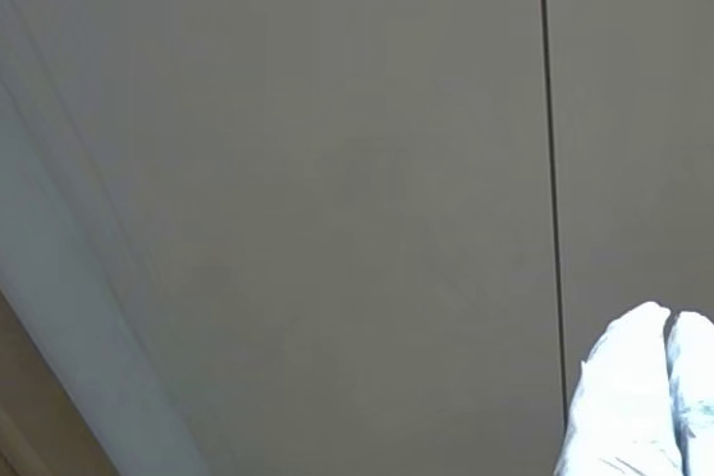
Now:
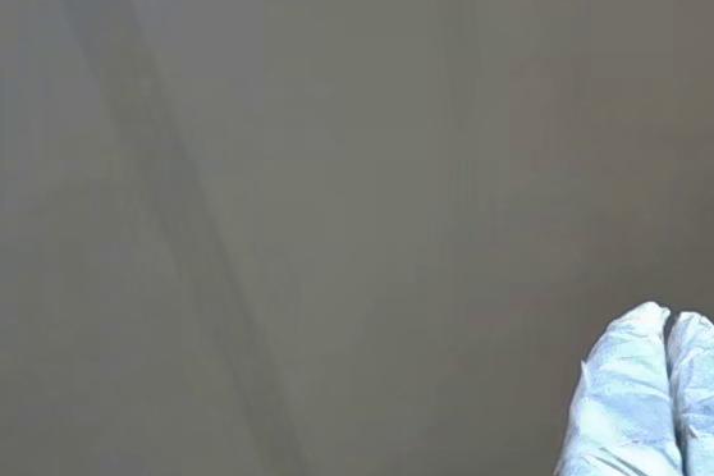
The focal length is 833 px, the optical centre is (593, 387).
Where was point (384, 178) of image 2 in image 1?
[712, 100]
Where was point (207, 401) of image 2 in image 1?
[510, 273]
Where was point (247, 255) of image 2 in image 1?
[580, 149]
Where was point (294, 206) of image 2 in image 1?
[631, 113]
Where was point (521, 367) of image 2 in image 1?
out of view
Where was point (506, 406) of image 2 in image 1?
out of view
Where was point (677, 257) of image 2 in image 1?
out of view
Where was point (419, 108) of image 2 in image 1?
out of view
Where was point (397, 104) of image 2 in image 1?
out of view
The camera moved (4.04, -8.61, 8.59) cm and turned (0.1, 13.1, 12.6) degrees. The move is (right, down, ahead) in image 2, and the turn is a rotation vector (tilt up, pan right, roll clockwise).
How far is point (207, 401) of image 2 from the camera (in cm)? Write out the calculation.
In image 1: (510, 273)
Lens distortion: small
Without the rotation = (510, 273) rotated by (-0.1, -13.1, -12.6) degrees = (287, 312)
Parallax in y = 312 - 401 = -89 px
Pixels from centre = 312 - 387 = -75 px
Depth = (focal length * move down - pixels from centre * move ahead) / parallax = (833 * (-8.61) - (-75) * 8.59) / (-89) = (-7172.13 - (-644.25)) / (-89) = -6527.88 / (-89) = 73.3 cm
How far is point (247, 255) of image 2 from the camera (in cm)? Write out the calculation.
In image 1: (580, 149)
Lens distortion: small
Without the rotation = (580, 149) rotated by (-0.1, -13.1, -12.6) degrees = (333, 172)
Parallax in x = 333 - 247 = 86 px
Pixels from centre = 333 - 593 = -260 px
Depth = (focal length * move right - pixels from centre * move ahead) / parallax = (833 * 4.04 - (-260) * 8.59) / 86 = (3365.32 - (-2233.4)) / 86 = 5598.72 / 86 = 65.1 cm
